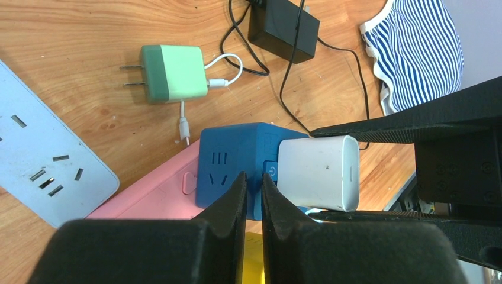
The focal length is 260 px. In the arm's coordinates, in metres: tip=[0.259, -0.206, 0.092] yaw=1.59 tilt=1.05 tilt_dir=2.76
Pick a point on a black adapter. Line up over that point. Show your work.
Black adapter: pixel (274, 13)
Spot straight below the gripper: (195, 169)
Error right in the picture ≈ 0.061 m
Error up in the picture ≈ 0.151 m
Picture right, in the arm's axes = (cos(yaw), sin(yaw)) = (cos(1.59), sin(1.59)) = (-0.019, 1.000)
Picture up, in the arm's axes = (-sin(yaw), cos(yaw)) = (-1.000, -0.019)
Move = error right × picture right + error up × picture up = 0.061 × (-0.019, 1.000) + 0.151 × (-1.000, -0.019) = (-0.152, 0.058) m
Target = tip + move = (0.259, -0.206) + (-0.152, 0.058) = (0.107, -0.148) m
Length of the move = √((-0.152)² + 0.058²) = 0.163 m
Lined up before moving (within 0.02 m)? 0.163 ≥ 0.02, so no
